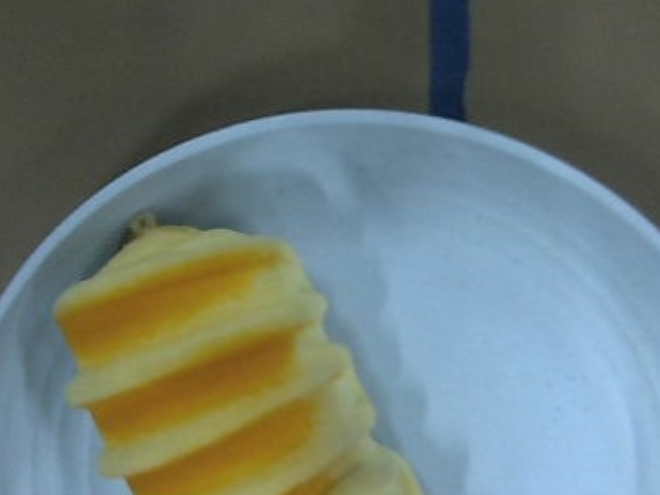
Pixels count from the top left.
what is distance of the point at (x=171, y=329) to the camera
Answer in cm. Digits only.
18.9
Compute the depth of the point at (x=536, y=444) in camera coordinates. Answer in cm. Digits only.
22.7
Is it more than 40 centimetres from the camera to the point at (x=79, y=253)? (Y/N)
N
What distance is the point at (x=69, y=113) from the camera at in cm? Digits only.
22.4
Estimate the true distance between the point at (x=69, y=113) and the point at (x=557, y=228). Answer in cm. Digits only.
12.3
Is the point at (x=521, y=52) in excess of 10 centimetres from the lens? (Y/N)
Y
Work out how far the point at (x=171, y=329) is from the point at (x=521, y=52). Answer in cm. Digits only.
10.5
So how far away from us is the point at (x=182, y=377) in this picture in cm? Digits only.
18.7
